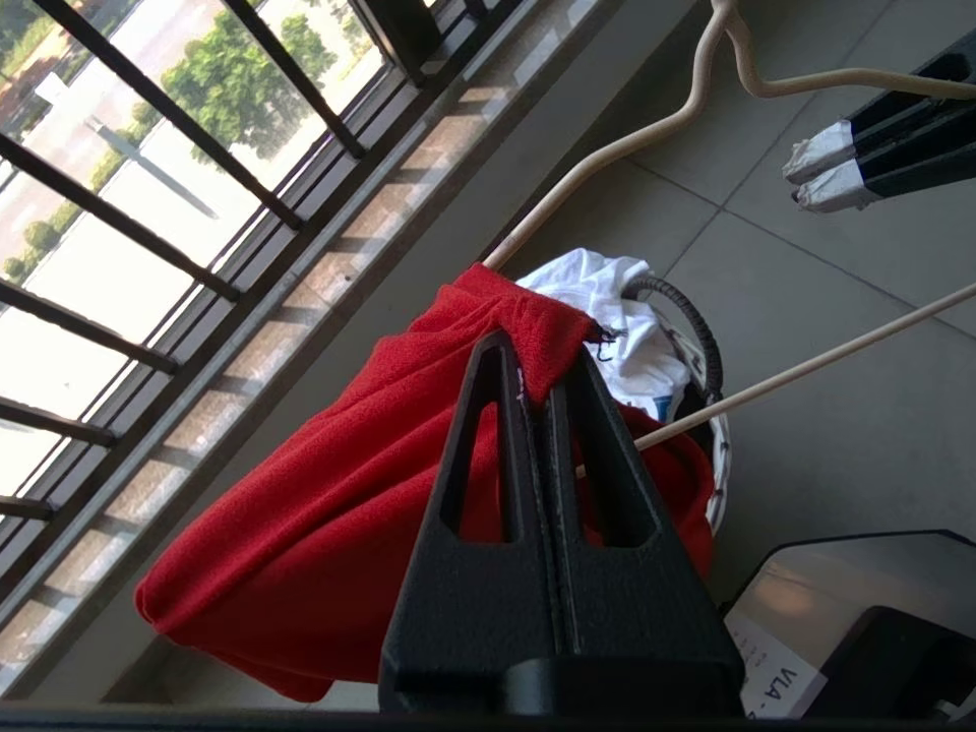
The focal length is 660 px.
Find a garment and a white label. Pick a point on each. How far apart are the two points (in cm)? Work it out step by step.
Garment: at (583, 278), depth ≈ 69.5 cm
White label: at (781, 682), depth ≈ 62.6 cm
Difference in the image plane ≈ 43.4 cm
Depth difference = 69.5 - 62.6 = 6.9 cm
Total distance = sqrt(difference in the image plane^2 + depth difference^2) = sqrt(43.4^2 + 6.9^2) = 43.9 cm
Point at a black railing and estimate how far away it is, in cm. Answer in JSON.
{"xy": [104, 435], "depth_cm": 89.5}
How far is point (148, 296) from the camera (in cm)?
87.4
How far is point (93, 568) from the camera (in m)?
0.919
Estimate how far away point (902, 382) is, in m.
0.906
